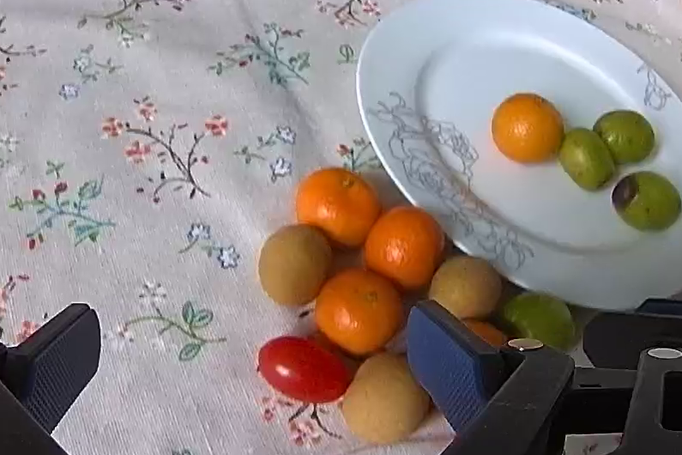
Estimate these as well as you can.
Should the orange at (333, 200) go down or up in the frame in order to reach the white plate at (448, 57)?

up

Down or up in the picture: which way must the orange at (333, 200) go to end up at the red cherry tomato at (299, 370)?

down

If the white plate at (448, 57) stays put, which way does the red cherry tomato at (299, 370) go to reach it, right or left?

right

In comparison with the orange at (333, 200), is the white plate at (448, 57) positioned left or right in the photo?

right

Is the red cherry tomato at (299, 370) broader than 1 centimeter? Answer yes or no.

Yes.

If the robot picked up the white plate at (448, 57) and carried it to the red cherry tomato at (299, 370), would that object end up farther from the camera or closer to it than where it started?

closer

